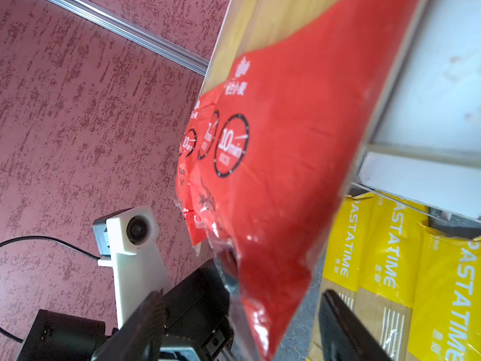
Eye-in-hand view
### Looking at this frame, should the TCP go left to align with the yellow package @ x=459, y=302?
No.

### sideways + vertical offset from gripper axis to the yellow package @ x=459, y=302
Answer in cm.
Right 24.7 cm, then down 17.8 cm.

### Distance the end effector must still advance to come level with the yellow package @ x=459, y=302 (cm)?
About 13.5 cm.

